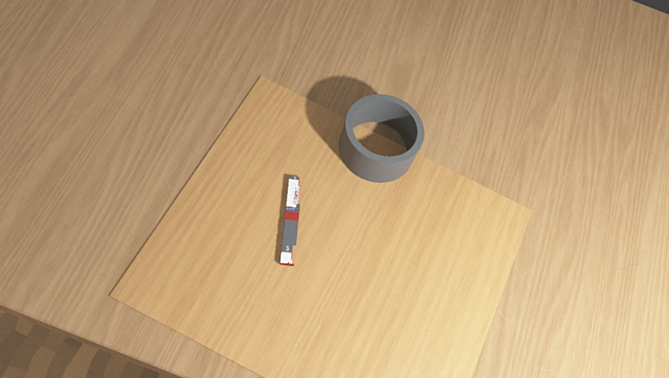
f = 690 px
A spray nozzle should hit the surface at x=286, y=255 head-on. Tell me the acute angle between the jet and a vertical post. 0 degrees
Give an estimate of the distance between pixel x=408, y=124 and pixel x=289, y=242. 203 millimeters
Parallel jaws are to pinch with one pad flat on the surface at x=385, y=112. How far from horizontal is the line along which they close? 0 degrees
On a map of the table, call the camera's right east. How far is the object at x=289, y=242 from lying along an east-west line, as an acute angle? 86 degrees
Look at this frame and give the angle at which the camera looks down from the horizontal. 61 degrees
